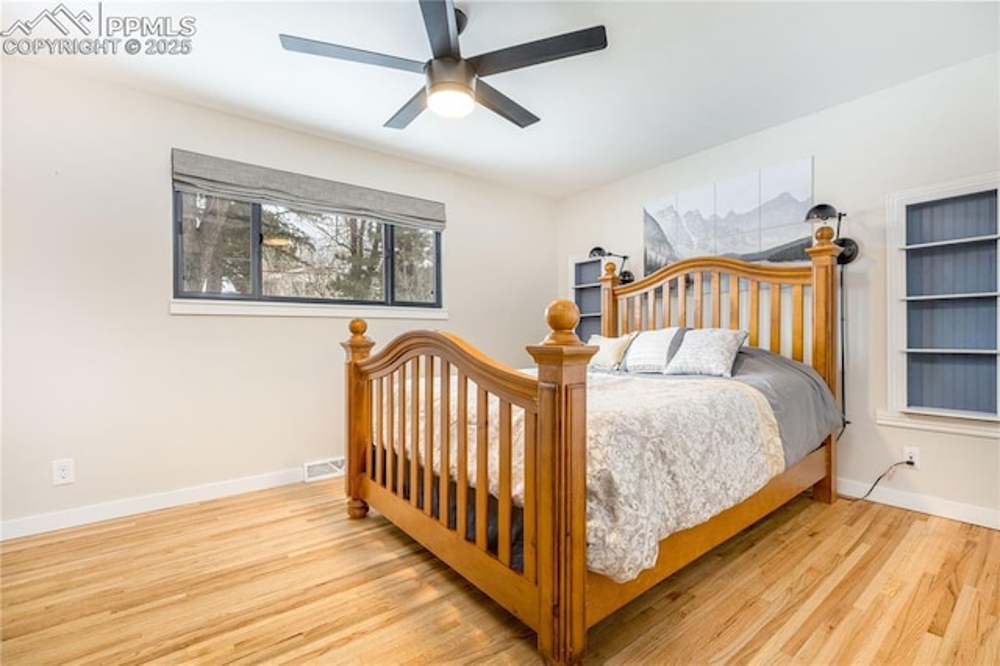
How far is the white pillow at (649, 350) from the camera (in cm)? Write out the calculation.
Edges: (620, 368), (685, 329)
Real size ≈ 48.2 cm
Size in the image = √((685 - 620)² + (368 - 329)²) = 76 px
Focal length ≈ 450 px
Distance = focal length · real size / size in the image = 450 · 48.2 / 76 = 285.4 cm
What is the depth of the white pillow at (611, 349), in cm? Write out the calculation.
Edges: (587, 342), (631, 342)
Real size ≈ 30.3 cm
Size in the image = 631 - 587 = 44 px
Distance = focal length · real size / size in the image = 450 · 30.3 / 44 = 309.9 cm
